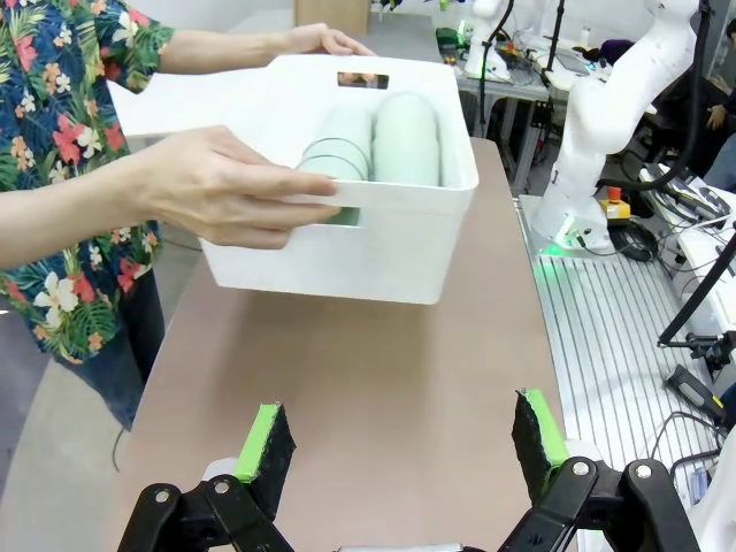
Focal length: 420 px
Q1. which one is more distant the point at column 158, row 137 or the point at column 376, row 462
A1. The point at column 158, row 137

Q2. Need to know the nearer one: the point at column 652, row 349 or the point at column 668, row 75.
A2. The point at column 668, row 75

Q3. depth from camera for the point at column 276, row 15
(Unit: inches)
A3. 97.2 inches

